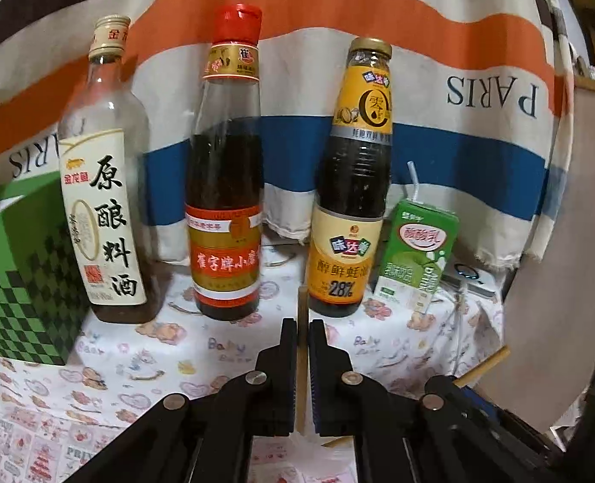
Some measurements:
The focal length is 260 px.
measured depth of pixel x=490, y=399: 11.3 inches
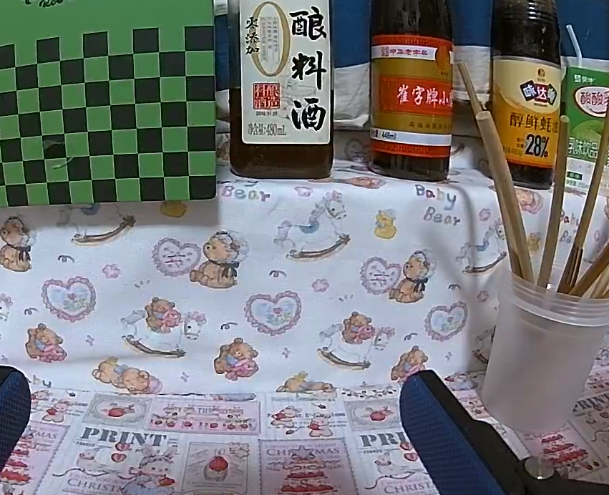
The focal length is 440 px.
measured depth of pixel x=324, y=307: 11.5 inches
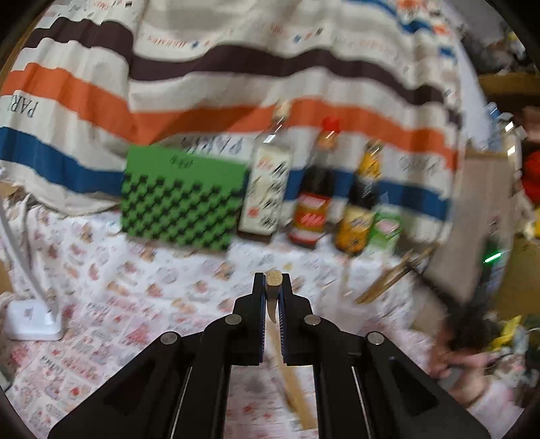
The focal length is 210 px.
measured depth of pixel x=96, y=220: 10.5 inches
